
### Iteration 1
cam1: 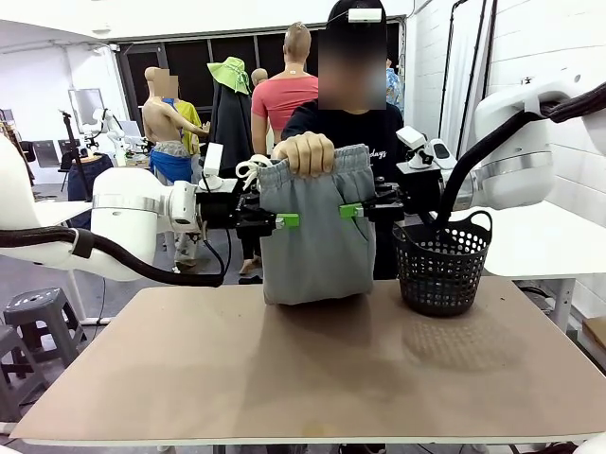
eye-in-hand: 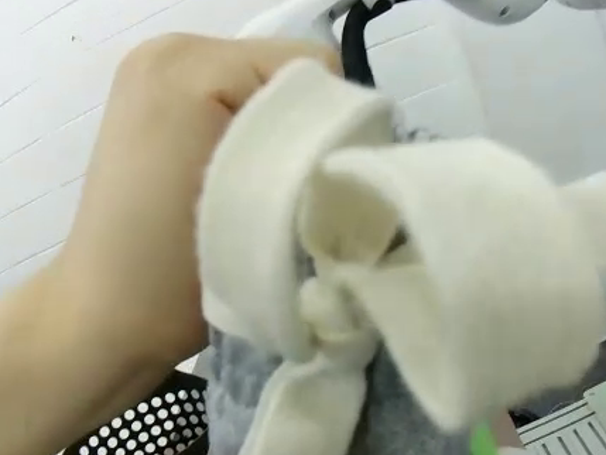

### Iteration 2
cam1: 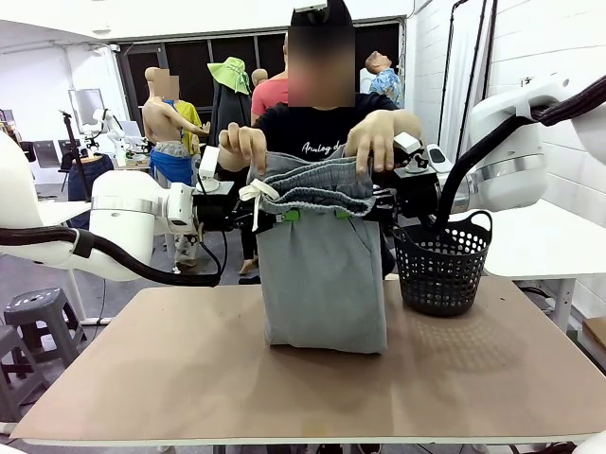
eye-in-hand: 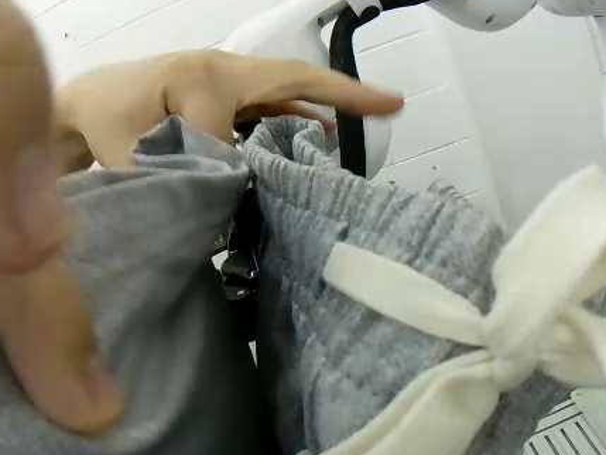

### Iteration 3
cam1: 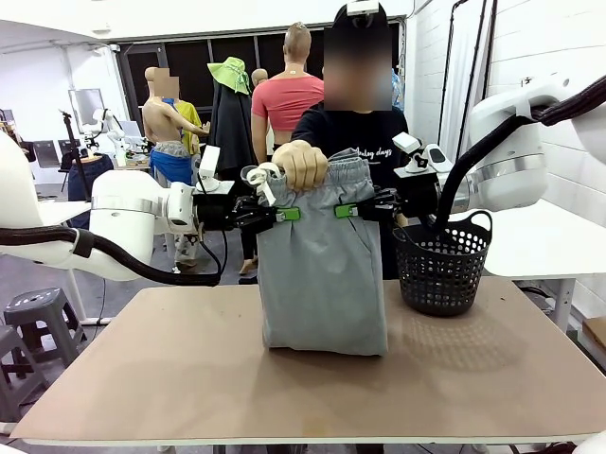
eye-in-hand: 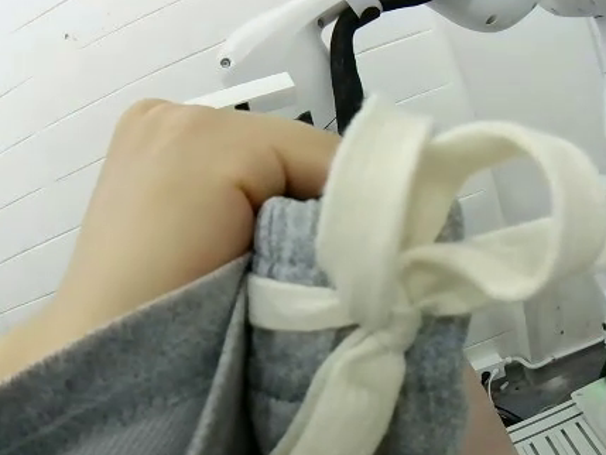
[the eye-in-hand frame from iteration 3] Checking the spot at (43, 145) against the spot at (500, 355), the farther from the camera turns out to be the spot at (500, 355).
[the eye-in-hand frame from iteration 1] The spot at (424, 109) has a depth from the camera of 1.5 metres.
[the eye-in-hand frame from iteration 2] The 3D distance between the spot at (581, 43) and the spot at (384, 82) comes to 0.7 metres.
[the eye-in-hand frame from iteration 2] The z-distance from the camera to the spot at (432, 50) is 1.5 metres.
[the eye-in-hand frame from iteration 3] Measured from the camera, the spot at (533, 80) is 1.5 metres away.
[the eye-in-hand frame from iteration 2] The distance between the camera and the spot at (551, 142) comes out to 1.6 metres.
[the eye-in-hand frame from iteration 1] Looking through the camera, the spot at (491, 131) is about 1.6 metres away.
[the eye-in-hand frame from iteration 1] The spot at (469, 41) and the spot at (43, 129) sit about 1.4 metres from each other.
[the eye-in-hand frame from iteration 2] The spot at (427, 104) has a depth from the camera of 1.6 metres.
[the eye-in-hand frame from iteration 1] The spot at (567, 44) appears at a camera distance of 1.5 metres.
